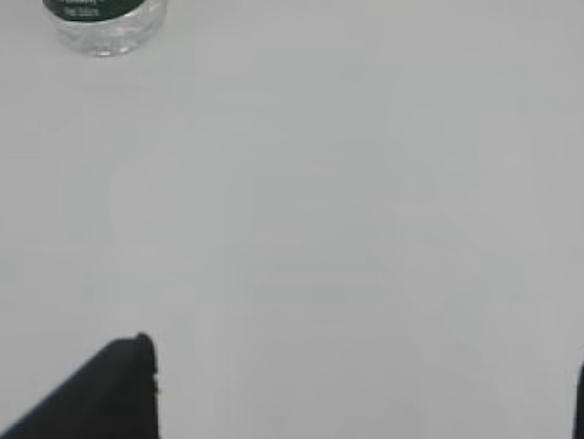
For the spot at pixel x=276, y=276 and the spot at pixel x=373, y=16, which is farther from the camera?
spot at pixel x=373, y=16
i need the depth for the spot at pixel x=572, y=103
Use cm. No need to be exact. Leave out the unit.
44
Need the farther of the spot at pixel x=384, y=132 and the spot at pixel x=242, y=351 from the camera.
spot at pixel x=384, y=132
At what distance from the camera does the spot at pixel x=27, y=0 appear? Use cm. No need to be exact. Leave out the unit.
50
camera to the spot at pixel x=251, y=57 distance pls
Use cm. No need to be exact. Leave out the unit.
47
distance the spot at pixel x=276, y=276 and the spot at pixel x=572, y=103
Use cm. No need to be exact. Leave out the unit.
18
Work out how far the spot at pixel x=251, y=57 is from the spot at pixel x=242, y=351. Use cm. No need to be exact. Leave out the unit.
17
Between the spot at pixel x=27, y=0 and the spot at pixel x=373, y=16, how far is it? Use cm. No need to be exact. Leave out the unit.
19
